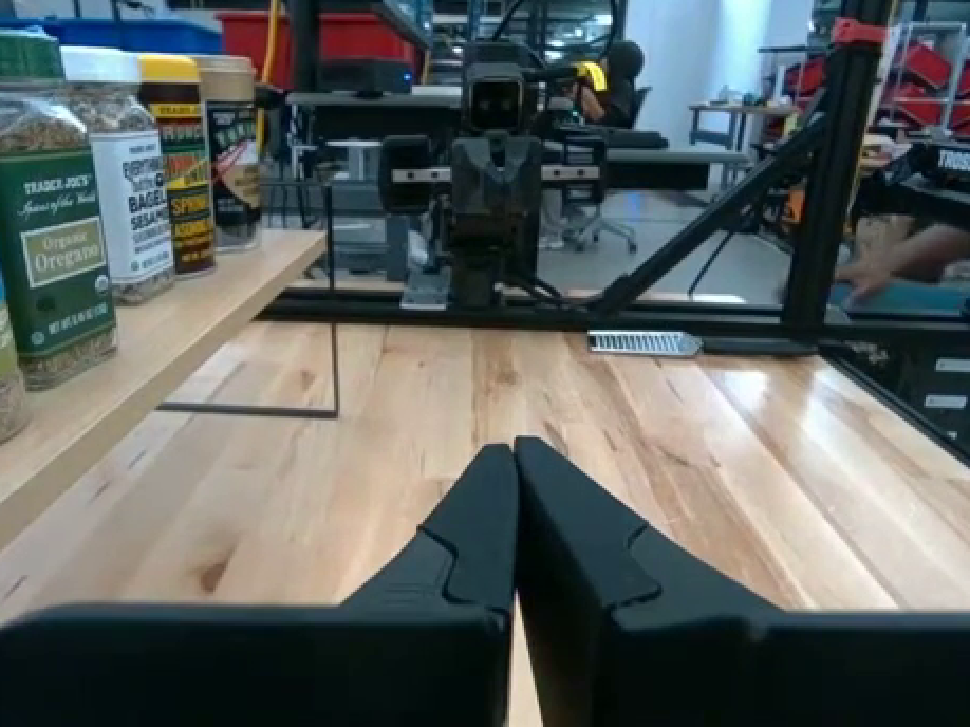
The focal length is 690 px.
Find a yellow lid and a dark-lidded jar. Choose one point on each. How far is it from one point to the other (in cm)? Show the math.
Yellow lid: pixel (165, 68), depth ≈ 32.4 cm
Dark-lidded jar: pixel (30, 127), depth ≈ 20.5 cm
Difference across the image ≈ 6.8 cm
Depth difference = 32.4 - 20.5 = 11.9 cm
Straight-line distance = √(difference across the image² + depth difference²) = √(6.8² + 11.9²) = 13.7 cm
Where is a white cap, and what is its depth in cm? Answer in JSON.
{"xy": [96, 64], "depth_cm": 27.6}
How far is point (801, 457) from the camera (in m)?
0.51
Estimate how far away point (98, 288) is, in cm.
23.8
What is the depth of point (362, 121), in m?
1.17
